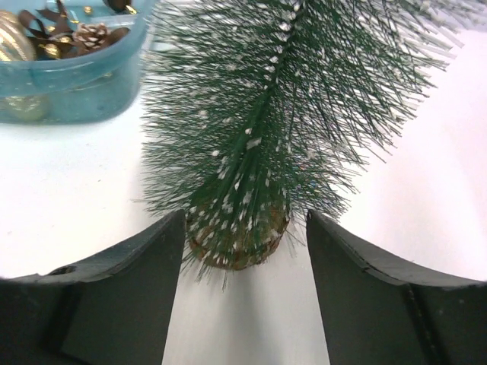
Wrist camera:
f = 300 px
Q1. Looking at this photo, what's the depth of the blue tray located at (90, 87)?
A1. 27.3 cm

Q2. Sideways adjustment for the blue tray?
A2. 14.4 cm to the left

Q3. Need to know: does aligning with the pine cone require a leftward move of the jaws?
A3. yes

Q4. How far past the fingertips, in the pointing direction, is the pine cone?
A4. 29.2 cm

